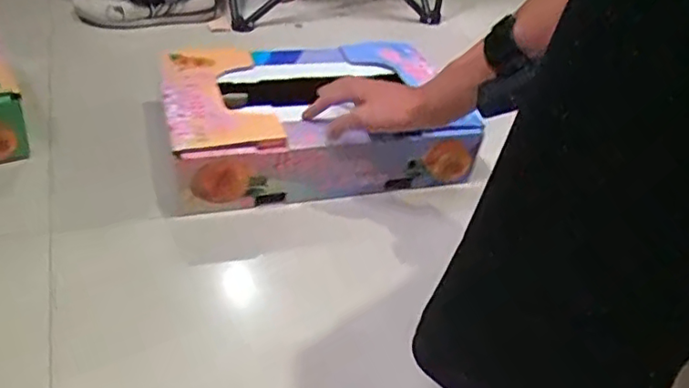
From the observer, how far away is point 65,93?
98.0 cm

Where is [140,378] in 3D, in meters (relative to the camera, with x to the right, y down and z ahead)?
(-0.188, 0.170, 0.557)

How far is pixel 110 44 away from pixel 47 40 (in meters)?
0.113

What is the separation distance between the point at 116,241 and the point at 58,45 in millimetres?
548

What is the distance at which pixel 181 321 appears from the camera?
2.006 ft

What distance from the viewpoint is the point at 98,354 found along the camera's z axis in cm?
55.9

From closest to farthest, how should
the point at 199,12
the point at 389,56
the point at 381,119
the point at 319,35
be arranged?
the point at 381,119 < the point at 389,56 < the point at 199,12 < the point at 319,35

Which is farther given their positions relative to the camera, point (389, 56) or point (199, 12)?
point (199, 12)

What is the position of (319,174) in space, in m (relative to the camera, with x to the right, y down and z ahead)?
(-0.031, -0.024, 0.753)

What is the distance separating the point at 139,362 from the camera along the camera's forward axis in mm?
567

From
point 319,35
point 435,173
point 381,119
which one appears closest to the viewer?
point 381,119

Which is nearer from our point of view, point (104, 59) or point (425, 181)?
point (425, 181)

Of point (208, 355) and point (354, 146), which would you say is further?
point (354, 146)

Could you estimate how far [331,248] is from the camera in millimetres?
715

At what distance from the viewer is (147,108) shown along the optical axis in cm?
92.8

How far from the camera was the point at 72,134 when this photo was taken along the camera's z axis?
962mm

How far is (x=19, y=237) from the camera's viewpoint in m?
0.691

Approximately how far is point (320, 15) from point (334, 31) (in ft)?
0.161

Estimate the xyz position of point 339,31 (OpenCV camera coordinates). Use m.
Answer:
(-0.011, -0.360, 1.339)

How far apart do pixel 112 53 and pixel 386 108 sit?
2.126 feet

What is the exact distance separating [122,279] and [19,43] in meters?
0.568

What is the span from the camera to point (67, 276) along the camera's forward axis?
0.612 meters

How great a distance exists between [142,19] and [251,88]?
44.8cm
